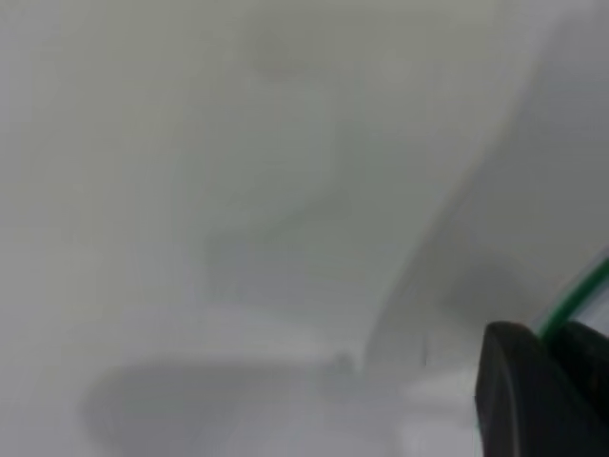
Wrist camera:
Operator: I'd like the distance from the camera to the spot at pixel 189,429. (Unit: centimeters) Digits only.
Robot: 20.1
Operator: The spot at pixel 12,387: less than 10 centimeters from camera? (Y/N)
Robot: N
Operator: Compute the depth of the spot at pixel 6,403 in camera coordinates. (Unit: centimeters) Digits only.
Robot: 19.5
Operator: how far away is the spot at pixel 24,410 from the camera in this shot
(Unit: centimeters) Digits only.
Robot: 19.5
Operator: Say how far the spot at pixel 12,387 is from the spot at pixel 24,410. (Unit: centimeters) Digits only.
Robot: 0.9
